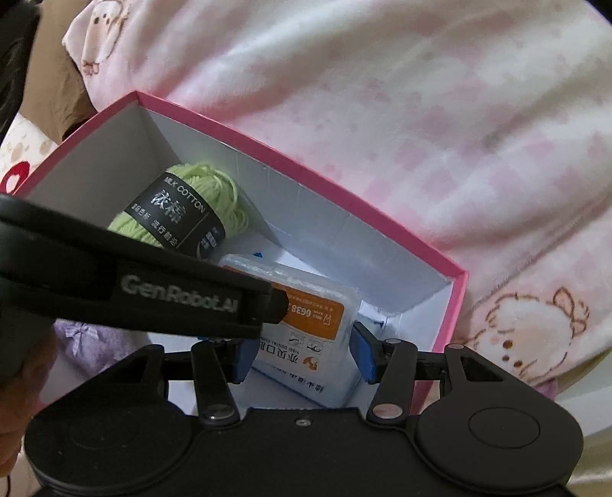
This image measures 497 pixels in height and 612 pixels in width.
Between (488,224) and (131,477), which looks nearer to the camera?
(131,477)

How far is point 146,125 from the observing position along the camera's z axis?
185 mm

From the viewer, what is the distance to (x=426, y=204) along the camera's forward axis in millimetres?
173

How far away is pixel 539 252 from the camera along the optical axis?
0.417 feet

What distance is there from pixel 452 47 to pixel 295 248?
19.8 centimetres

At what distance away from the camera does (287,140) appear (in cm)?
19.6

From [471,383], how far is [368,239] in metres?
0.133

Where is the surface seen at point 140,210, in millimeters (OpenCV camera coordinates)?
(-105, -38, 160)

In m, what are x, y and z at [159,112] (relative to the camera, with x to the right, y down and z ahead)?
(-0.112, -0.124, 0.178)

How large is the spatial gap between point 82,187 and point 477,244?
0.284 m

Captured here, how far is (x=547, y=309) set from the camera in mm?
134

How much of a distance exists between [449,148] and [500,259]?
0.249 feet

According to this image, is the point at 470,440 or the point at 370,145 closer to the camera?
the point at 470,440

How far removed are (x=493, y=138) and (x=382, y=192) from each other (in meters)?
0.087

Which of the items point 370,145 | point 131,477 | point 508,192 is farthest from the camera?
point 370,145

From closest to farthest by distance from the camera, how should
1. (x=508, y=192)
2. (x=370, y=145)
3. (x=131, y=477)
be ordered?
(x=131, y=477), (x=508, y=192), (x=370, y=145)

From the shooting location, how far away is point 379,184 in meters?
0.188

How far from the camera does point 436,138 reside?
0.485 ft

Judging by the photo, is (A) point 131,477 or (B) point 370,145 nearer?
(A) point 131,477

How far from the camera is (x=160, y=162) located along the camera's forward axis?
0.217 m

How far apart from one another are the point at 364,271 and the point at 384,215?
0.061 metres

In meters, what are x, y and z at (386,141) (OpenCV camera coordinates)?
(0.055, -0.085, 0.170)

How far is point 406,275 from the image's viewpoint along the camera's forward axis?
0.185m
